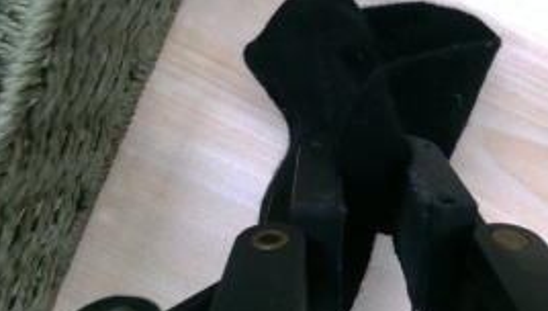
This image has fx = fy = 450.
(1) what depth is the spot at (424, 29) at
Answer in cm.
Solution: 13.2
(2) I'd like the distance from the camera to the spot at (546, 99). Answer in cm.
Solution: 15.4
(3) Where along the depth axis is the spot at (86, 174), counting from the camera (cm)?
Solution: 17.4
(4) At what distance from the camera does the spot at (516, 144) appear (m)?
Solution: 0.159
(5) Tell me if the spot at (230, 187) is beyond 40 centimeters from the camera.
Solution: nope
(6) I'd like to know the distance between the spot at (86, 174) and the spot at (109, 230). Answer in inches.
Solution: 1.3
